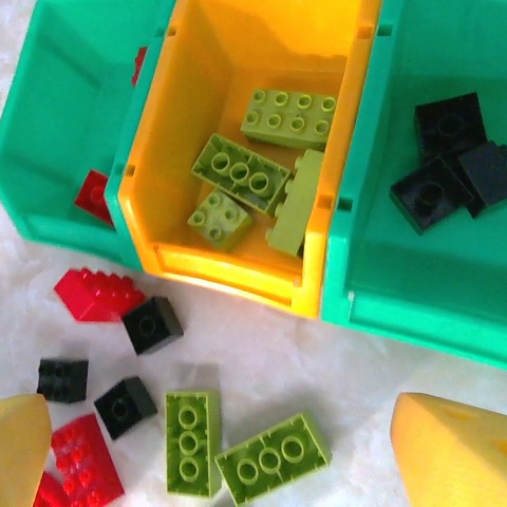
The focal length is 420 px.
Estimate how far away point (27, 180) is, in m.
0.316
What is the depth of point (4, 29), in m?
0.429
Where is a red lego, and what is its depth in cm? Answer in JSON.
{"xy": [86, 465], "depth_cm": 29.4}
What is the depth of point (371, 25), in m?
0.205
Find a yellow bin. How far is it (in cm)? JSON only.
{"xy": [226, 48], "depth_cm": 29.0}
